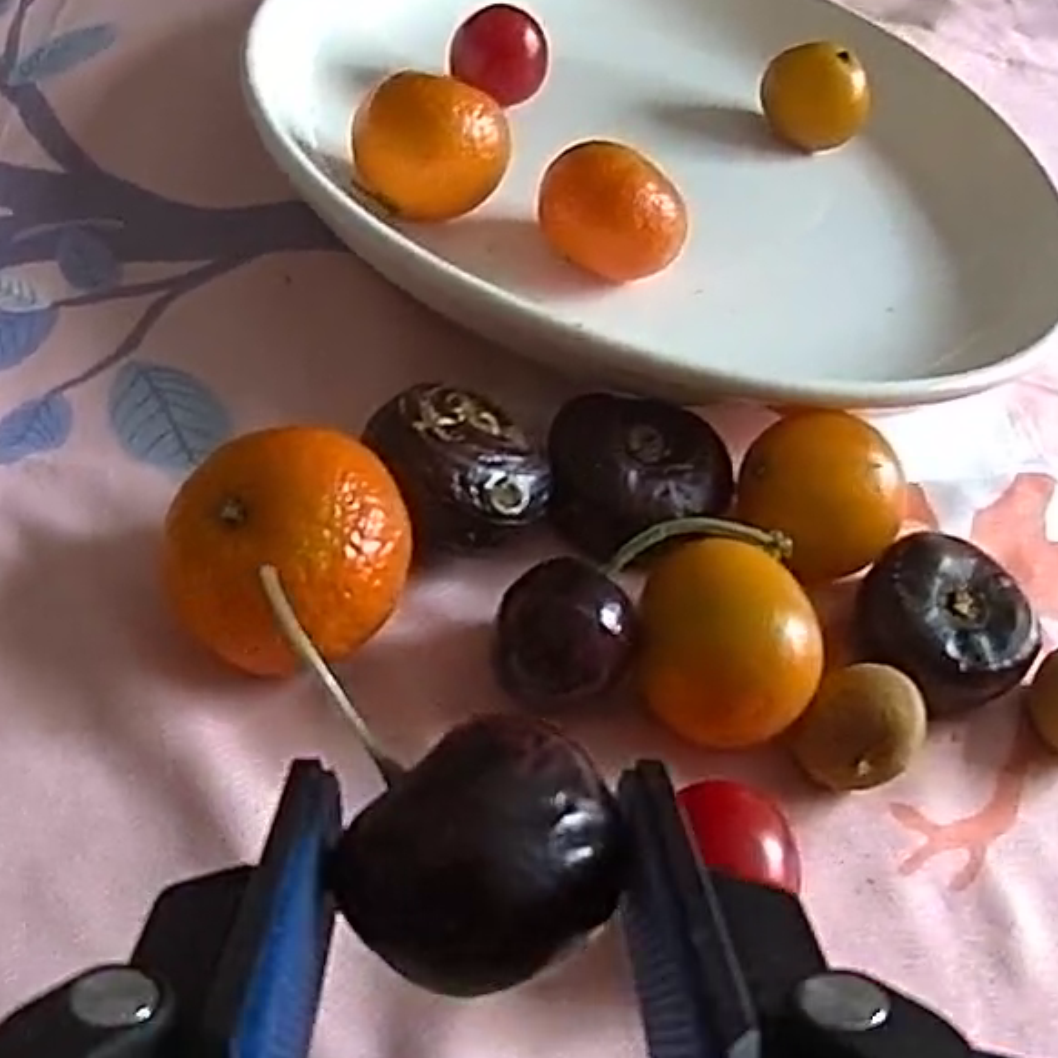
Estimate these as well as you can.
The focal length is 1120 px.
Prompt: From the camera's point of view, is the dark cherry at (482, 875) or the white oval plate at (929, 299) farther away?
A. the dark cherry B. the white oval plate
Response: B.

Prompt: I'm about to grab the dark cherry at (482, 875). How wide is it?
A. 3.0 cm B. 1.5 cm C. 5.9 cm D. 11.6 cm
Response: A.

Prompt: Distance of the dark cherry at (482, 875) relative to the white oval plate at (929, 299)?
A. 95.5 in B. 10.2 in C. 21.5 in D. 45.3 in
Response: B.

